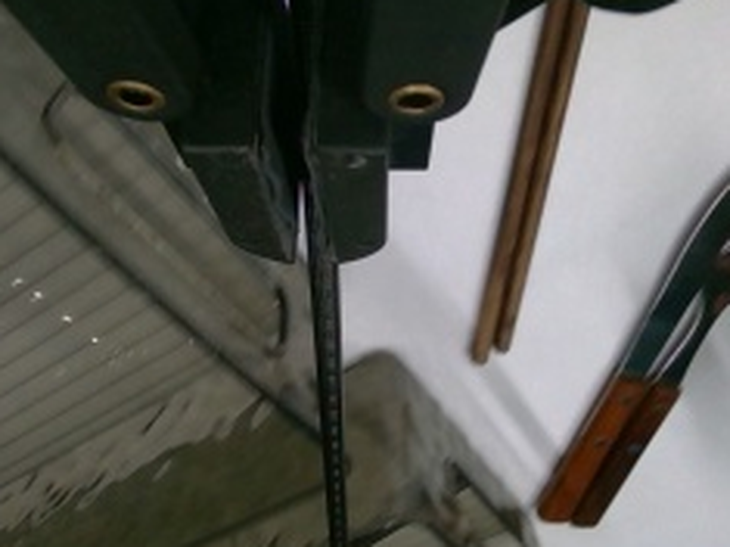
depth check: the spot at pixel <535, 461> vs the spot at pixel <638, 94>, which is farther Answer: The spot at pixel <535, 461>
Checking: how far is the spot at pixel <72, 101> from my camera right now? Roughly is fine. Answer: About 0.16m
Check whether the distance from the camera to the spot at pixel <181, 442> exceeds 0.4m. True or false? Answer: False
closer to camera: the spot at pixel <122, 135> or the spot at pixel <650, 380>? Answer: The spot at pixel <122, 135>
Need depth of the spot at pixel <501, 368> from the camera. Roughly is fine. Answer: About 0.28m
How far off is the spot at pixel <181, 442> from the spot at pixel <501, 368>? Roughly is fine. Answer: About 0.13m
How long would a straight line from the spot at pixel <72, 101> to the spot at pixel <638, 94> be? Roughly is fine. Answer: About 0.16m
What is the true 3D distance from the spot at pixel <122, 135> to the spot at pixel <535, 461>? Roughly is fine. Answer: About 0.24m
